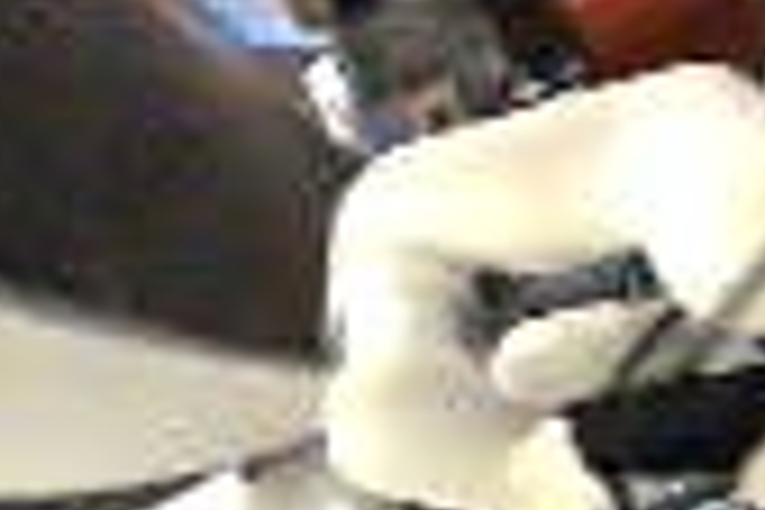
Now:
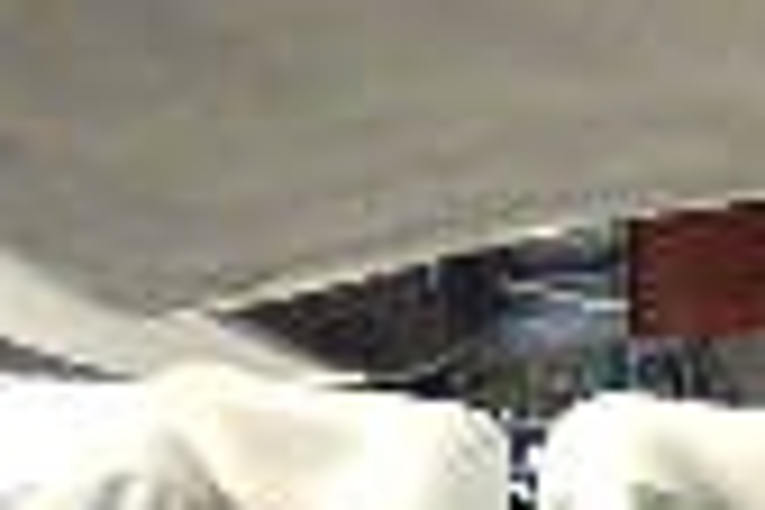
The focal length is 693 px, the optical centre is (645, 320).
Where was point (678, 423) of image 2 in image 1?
out of view
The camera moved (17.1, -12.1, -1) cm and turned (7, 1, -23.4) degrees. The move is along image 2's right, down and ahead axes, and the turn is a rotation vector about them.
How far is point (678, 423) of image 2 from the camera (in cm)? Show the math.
In image 1: out of view, so can't triangulate
Depth by eye: about 38.5 cm
